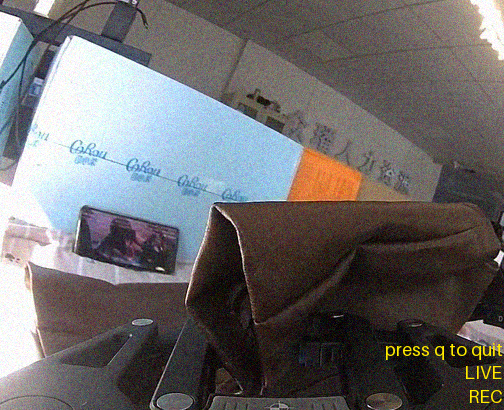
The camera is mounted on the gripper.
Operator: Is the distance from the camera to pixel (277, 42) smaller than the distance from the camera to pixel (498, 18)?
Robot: No.
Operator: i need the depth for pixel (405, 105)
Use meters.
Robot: Approx. 4.28 metres.
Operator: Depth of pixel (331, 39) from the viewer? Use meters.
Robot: Approx. 3.39 metres.
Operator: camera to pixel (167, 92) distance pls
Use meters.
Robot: Approx. 0.48 metres.
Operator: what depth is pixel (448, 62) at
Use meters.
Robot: Approx. 2.80 metres.
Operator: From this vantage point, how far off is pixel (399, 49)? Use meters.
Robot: Approx. 3.00 metres.
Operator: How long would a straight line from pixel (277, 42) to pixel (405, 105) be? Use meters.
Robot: Approx. 1.88 metres.
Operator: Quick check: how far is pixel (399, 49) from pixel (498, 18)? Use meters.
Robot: Approx. 1.22 metres.
